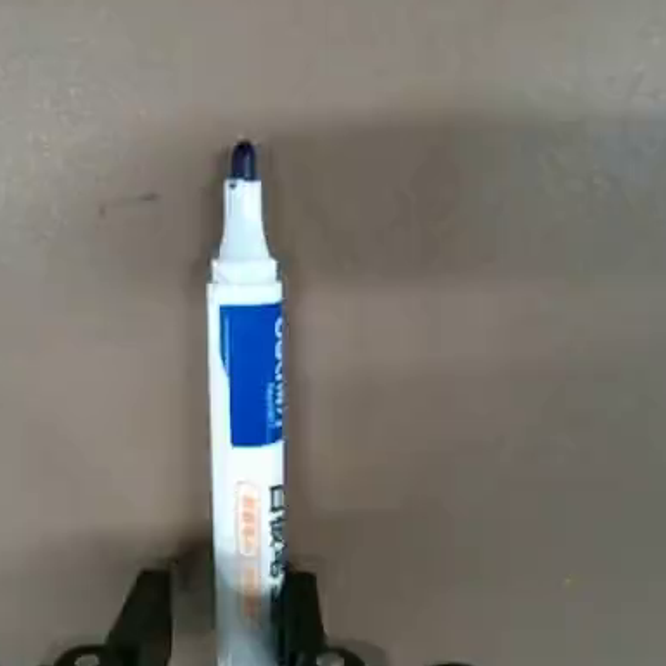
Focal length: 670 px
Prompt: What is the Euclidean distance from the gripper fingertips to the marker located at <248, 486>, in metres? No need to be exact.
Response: It's 0.04m.

